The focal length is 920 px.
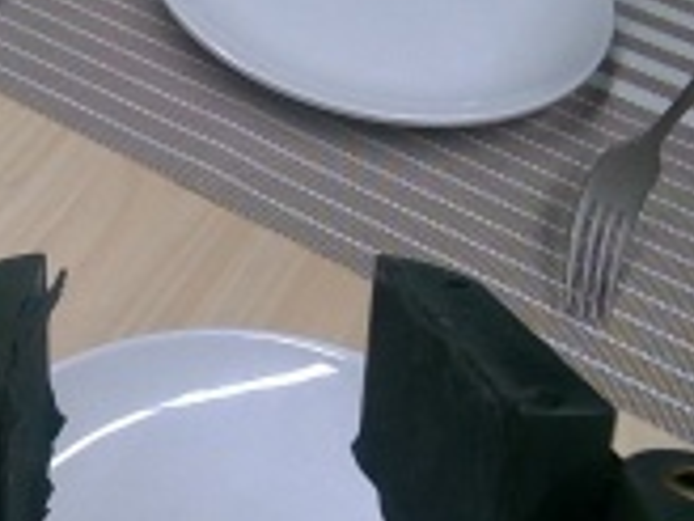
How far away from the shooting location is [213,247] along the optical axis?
1.054 ft

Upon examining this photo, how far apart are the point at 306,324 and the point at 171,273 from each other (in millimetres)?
49

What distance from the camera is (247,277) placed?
1.040ft

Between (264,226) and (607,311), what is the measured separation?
12.2 centimetres

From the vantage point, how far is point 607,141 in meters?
0.40

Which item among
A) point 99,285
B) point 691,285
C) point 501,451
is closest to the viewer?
point 501,451

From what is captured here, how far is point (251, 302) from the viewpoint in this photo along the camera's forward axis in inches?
12.23

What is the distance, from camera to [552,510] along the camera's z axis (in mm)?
81

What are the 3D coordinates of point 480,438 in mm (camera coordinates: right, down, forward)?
(11, 15, 84)

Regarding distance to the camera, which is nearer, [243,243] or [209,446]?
[209,446]

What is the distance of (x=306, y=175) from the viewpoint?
35.2 cm

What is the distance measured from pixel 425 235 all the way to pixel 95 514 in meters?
0.16

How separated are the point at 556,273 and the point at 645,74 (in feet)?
0.43

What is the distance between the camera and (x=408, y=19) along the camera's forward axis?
417 mm

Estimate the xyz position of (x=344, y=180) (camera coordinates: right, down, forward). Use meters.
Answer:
(-0.002, -0.030, 0.356)

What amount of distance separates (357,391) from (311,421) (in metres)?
0.02

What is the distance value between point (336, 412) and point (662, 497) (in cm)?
20.4

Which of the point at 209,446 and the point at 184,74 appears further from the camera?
the point at 184,74

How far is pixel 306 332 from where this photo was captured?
12.16 inches

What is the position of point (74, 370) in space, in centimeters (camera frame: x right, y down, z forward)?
(-7.7, 3.1, 25.2)

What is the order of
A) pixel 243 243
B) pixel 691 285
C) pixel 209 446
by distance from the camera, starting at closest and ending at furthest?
pixel 209 446
pixel 243 243
pixel 691 285

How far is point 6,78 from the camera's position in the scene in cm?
34.7

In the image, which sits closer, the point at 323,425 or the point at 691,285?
the point at 323,425
